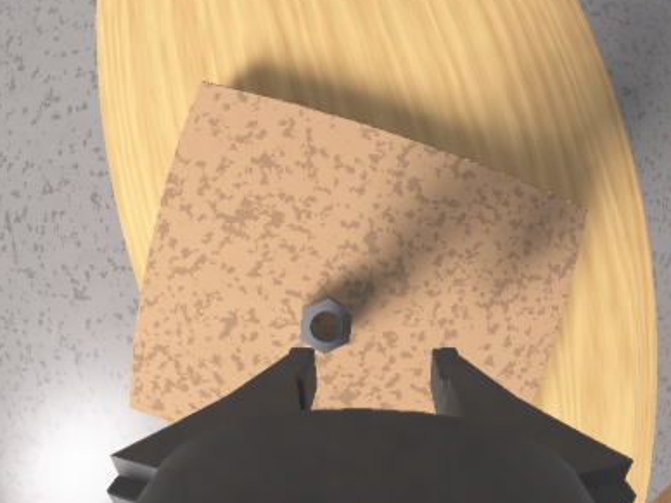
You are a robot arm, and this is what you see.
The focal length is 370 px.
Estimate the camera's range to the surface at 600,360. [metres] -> 0.184
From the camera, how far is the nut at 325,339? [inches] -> 5.7
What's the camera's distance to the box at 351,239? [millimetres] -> 149
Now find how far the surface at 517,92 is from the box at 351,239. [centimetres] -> 12.3
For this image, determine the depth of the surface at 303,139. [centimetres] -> 14.6
